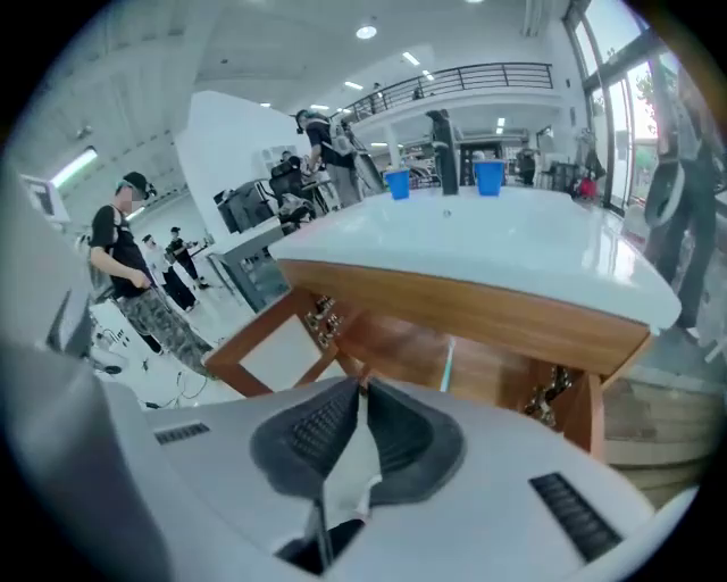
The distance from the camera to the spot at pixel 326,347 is 49 centimetres.
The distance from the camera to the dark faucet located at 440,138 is 28 centimetres.
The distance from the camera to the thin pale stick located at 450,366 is 38 centimetres.
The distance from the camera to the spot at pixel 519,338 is 12 centimetres.
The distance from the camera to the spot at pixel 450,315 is 16 centimetres.
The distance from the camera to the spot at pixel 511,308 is 12 centimetres.
